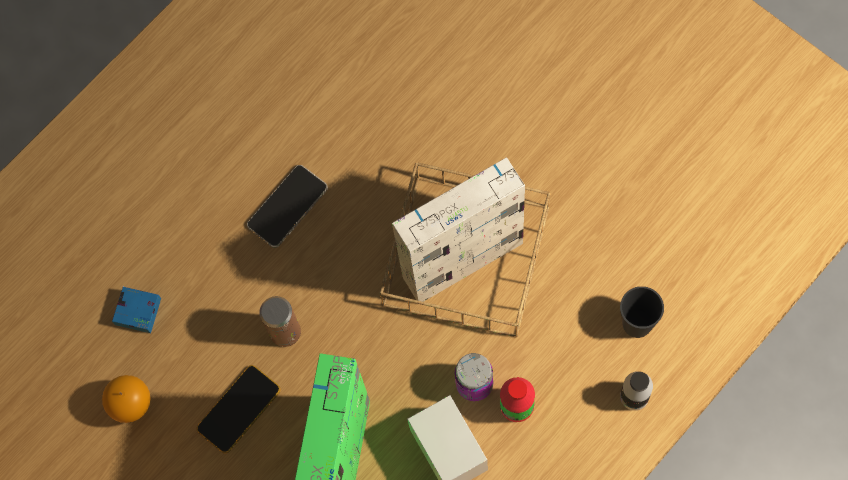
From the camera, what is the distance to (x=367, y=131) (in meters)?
2.959

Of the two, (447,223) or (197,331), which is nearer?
(447,223)

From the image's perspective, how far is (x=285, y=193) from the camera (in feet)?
9.586

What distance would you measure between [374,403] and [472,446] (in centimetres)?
21.0

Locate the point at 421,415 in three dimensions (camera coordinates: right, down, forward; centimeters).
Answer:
(-0.4, 28.1, 270.4)

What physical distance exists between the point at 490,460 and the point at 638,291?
36.8cm

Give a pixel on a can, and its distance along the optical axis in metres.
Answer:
(280,321), 2.721 metres

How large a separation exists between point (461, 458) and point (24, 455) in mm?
736

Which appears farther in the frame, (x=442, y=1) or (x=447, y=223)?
(x=442, y=1)

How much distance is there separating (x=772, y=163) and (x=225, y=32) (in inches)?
39.12

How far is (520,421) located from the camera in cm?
278.5

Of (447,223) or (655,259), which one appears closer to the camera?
(447,223)

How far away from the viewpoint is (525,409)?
106.59 inches

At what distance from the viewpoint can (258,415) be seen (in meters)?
2.804

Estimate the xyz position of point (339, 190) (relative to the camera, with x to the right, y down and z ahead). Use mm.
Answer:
(-147, -86, 2928)

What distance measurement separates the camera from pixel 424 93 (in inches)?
117.18

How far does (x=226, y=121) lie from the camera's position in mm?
2977

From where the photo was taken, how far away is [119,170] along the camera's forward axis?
116.45 inches
